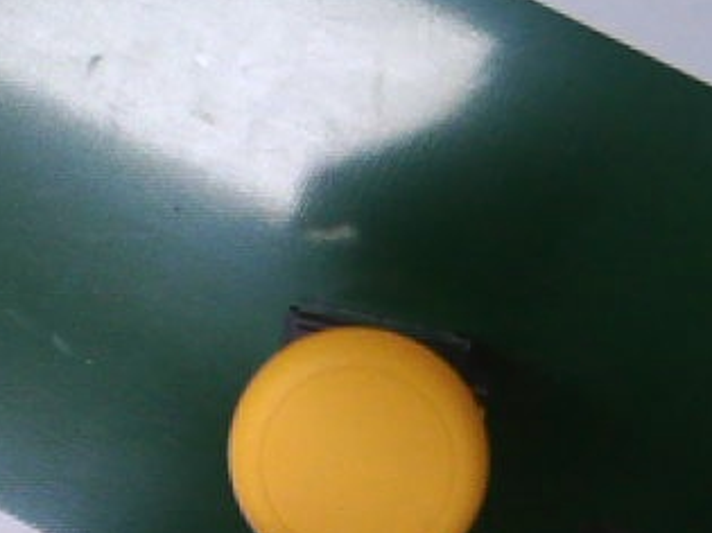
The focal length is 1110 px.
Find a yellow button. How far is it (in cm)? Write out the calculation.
Location: (358, 437)
Edges: (229, 457), (487, 457)
Size in the image = 487 - 229 = 258 px
True size ≈ 3.4 cm
Depth = focal length * true size / size in the image = 1110 * 3.4 / 258 = 14.6 cm
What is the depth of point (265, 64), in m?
0.23
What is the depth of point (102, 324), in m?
0.23
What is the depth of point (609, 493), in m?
0.23
